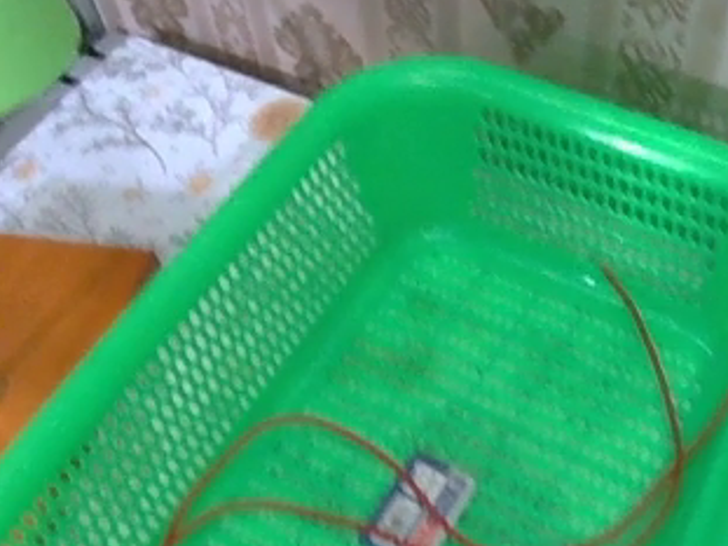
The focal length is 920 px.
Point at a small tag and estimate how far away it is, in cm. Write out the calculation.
Pixel: (403, 530)
Edge pixels: (391, 492), (446, 531)
Size in the image = sqrt((446 - 391)^2 + (531 - 492)^2) = 67 px
Actual size: about 3.3 cm
Distance = focal length * actual size / size in the image = 920 * 3.3 / 67 = 45.3 cm
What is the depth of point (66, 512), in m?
0.376
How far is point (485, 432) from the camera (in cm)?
45.1
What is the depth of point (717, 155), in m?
0.406
